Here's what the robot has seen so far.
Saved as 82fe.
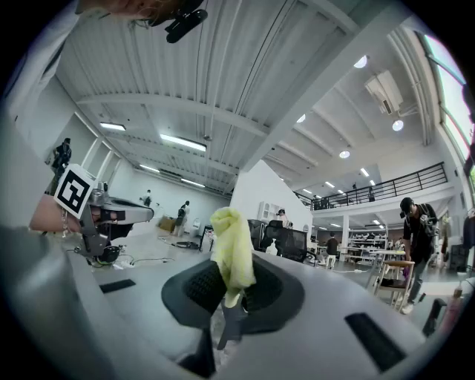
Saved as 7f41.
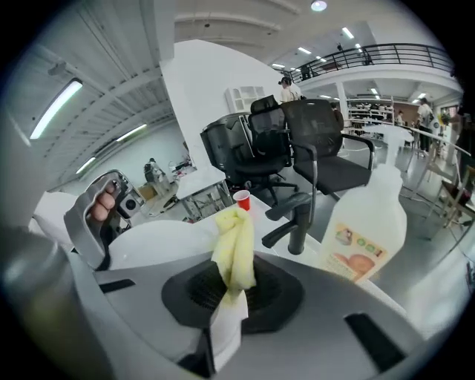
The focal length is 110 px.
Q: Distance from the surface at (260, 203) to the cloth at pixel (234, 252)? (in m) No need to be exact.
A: ~0.4 m
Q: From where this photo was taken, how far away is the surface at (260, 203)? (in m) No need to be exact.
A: ~0.5 m
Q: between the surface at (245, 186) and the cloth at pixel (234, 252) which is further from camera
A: the surface at (245, 186)
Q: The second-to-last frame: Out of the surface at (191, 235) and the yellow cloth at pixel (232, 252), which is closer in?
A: the yellow cloth at pixel (232, 252)
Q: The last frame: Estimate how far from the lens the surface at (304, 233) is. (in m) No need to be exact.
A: ~0.2 m
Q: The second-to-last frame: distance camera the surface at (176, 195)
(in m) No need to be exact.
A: ~5.2 m
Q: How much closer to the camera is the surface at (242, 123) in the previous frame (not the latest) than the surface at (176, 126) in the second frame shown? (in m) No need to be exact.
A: 2.0 m
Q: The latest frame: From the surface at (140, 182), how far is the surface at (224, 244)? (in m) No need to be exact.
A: ~5.3 m
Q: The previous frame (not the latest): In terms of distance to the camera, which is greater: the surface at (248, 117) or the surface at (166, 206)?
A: the surface at (166, 206)
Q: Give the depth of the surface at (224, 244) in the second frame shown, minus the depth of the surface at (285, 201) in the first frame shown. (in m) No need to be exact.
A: -4.3 m
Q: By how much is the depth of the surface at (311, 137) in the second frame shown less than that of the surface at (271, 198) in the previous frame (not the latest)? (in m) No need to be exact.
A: 3.4 m
